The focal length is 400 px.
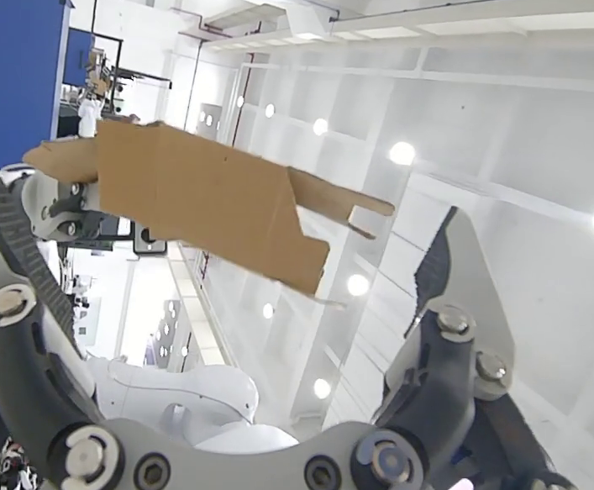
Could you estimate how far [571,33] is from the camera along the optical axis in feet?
11.967

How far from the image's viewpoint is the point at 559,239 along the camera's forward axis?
3.768m

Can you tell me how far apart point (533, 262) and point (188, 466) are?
4438mm

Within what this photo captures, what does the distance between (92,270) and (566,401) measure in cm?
682.1

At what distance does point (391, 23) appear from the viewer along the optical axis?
459.1 centimetres

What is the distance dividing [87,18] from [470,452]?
8.083 meters

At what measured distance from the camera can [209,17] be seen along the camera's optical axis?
722.0cm

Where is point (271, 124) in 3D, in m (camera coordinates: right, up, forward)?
(-0.462, 2.286, 7.530)

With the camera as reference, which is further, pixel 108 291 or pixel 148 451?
pixel 108 291

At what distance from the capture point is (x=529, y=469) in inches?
3.24

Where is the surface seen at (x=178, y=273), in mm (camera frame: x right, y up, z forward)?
(-2411, -600, 8121)

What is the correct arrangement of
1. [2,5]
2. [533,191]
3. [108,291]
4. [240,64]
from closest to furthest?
1. [2,5]
2. [533,191]
3. [108,291]
4. [240,64]

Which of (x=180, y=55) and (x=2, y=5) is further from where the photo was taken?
(x=180, y=55)

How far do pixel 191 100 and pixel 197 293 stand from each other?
13.176 ft

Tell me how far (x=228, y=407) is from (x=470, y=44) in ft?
16.359

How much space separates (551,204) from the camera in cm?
382.4

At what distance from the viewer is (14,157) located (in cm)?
96.3

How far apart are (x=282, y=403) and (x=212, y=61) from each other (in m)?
6.599

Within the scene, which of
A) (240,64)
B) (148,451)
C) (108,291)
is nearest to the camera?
(148,451)

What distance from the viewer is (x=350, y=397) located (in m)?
6.134

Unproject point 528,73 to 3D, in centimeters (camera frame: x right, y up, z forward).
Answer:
(225.4, 166.7, 401.8)

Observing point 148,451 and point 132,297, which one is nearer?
point 148,451

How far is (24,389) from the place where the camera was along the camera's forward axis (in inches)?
2.61
